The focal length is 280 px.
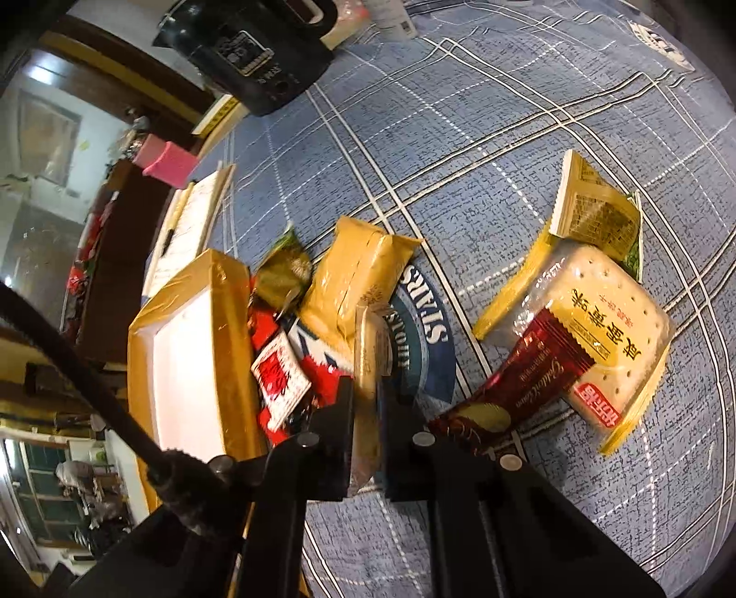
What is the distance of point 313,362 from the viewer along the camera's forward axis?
177 mm

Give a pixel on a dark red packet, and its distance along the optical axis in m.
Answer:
(520,387), 0.102 m

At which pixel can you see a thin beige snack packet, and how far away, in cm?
[370,368], 12.2 cm

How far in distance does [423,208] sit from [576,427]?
0.15 m

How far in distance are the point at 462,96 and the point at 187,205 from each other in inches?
15.16

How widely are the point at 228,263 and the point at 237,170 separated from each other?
0.17 m

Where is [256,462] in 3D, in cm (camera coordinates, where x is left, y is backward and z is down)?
(3.1, -6.9, 4.4)

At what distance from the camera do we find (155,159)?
369 millimetres

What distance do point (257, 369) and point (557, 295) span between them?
0.18 m

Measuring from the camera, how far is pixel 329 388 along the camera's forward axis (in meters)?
0.15

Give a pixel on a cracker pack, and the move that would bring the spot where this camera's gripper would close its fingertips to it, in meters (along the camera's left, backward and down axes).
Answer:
(598, 331), offset (-0.101, 0.036, -0.027)

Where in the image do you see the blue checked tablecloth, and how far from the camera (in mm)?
(460, 138), 164 mm

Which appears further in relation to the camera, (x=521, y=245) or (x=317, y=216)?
(x=317, y=216)

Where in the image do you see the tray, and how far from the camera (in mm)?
(230, 322), 191 mm

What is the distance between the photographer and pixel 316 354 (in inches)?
7.08

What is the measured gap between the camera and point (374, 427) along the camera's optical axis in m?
0.11

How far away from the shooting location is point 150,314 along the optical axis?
0.27 meters

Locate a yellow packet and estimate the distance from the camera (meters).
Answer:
(594, 212), 0.093 meters

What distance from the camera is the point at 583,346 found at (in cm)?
9.6

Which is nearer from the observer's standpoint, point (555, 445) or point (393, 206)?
point (555, 445)

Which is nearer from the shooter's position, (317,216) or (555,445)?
(555,445)

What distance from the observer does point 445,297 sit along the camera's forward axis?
149 mm

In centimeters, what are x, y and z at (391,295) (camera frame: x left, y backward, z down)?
(-1.5, -15.8, -0.9)
